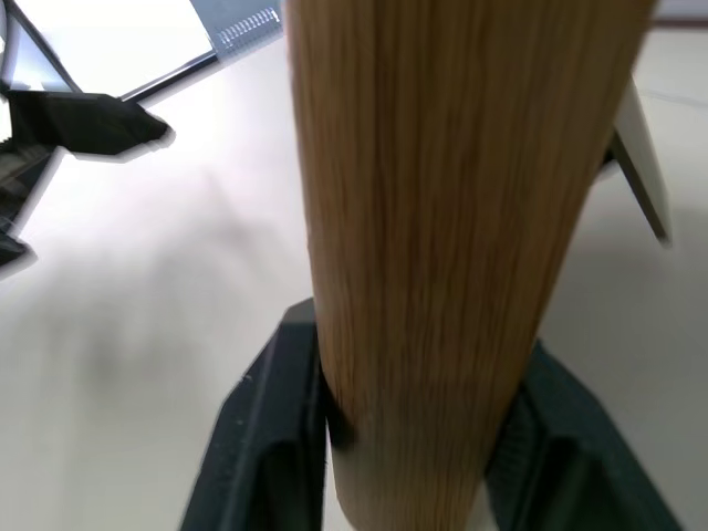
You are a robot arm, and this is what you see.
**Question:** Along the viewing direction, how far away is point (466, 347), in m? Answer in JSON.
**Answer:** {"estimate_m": 0.055}

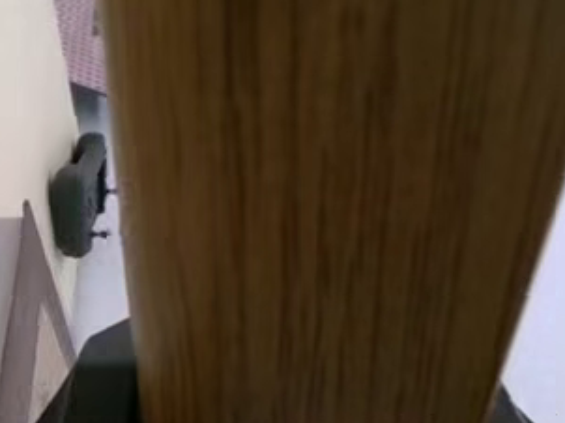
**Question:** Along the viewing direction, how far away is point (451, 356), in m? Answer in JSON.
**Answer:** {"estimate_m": 0.057}

